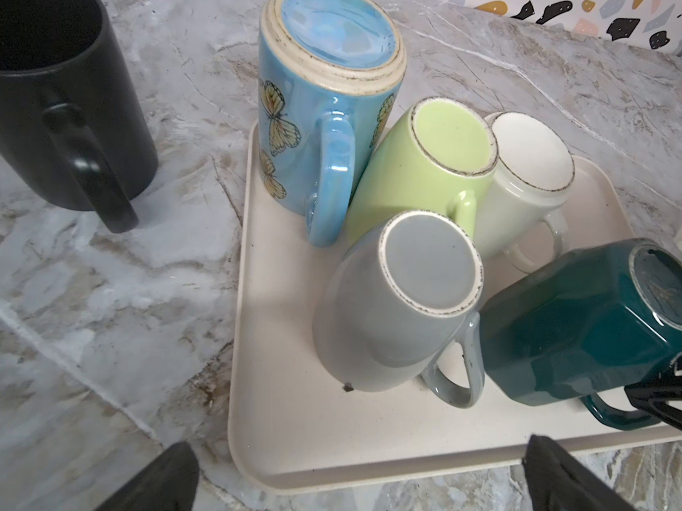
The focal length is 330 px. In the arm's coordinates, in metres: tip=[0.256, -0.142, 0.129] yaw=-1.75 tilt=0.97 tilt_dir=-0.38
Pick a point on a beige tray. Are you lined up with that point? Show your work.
Beige tray: pixel (356, 463)
Going straight down, the gripper lands at: (308, 455)
Offset right in the picture ≈ 0.028 m
Offset up in the picture ≈ -0.004 m
Picture right, in the arm's axes = (cos(yaw), sin(yaw)) = (cos(-1.75), sin(-1.75)) = (-0.178, -0.984)
Picture up, in the arm's axes = (-sin(yaw), cos(yaw)) = (0.984, -0.178)
Move = offset right * picture right + offset up * picture up = 0.028 * (-0.178, -0.984) + (-0.004) * (0.984, -0.178) = (-0.009, -0.027) m
Goal = tip + move = (0.256, -0.142) + (-0.009, -0.027) = (0.247, -0.169) m
Length of the move = sqrt((-0.009)^2 + (-0.027)^2) = 0.028 m
Lined up (within 0.02 m)? 0.028 >= 0.02, so no
